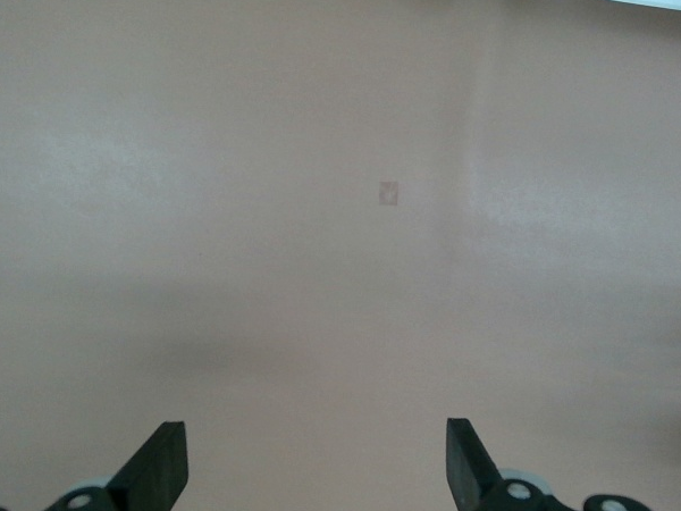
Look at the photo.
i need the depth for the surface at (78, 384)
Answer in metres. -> 0.568
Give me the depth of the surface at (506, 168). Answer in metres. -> 0.552
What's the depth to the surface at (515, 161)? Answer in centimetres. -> 55.2
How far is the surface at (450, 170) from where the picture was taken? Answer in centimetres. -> 55.4
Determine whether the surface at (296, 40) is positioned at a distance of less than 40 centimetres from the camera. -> No.
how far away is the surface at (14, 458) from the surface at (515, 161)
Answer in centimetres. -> 75.0
